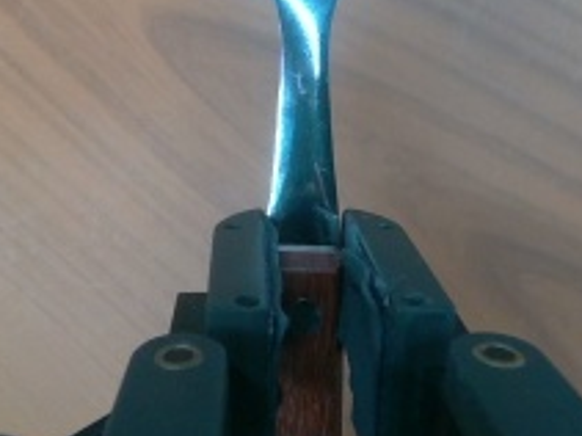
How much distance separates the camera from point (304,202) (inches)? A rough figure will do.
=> About 4 inches
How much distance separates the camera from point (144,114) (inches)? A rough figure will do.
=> About 6 inches
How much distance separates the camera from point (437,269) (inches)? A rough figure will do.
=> About 6 inches
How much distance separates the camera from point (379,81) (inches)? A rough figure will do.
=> About 6 inches
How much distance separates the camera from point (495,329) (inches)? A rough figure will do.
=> About 5 inches
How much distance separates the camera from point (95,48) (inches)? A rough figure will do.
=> About 6 inches
